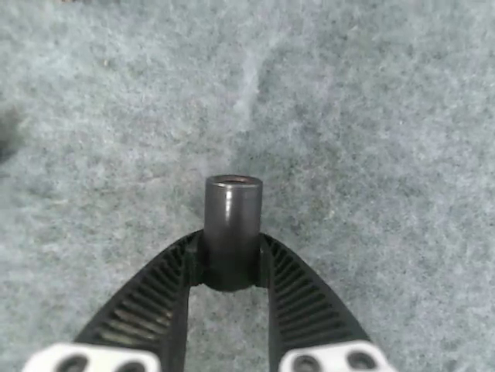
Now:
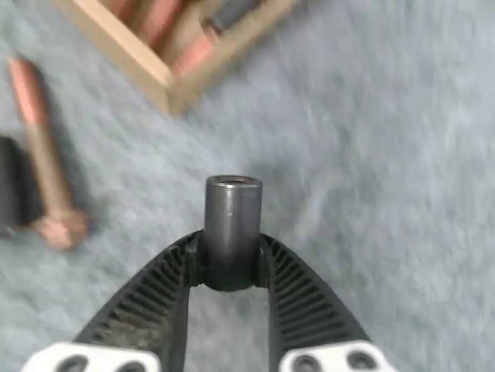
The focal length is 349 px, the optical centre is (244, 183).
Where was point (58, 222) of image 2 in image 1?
out of view
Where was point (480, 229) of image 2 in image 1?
[476, 77]
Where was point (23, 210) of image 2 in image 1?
out of view
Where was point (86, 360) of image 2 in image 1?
on the gripper
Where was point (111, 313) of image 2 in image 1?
on the gripper
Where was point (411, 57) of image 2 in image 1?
out of view
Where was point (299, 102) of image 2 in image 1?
out of view
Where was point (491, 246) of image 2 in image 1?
[491, 96]
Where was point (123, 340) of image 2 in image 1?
on the gripper
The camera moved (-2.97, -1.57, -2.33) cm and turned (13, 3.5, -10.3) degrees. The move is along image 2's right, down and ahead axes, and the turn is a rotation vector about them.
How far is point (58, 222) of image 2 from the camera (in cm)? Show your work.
In image 1: out of view, so can't triangulate
Depth ~ 12.7 cm
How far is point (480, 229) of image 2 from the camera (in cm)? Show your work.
In image 1: (476, 77)
Lens distortion: small
Without the rotation = (476, 77) rotated by (-13, -3.5, 10.3) degrees = (448, 199)
Parallax in x = 448 - 480 = -32 px
Pixels from centre = 448 - 244 = 204 px
Depth = (focal length * move right - pixels from centre * move ahead) / parallax = (349 * (-2.97) - 204 * (-2.33)) / (-32) = (-1036.53 - (-475.32)) / (-32) = -561.21 / (-32) = 17.5 cm
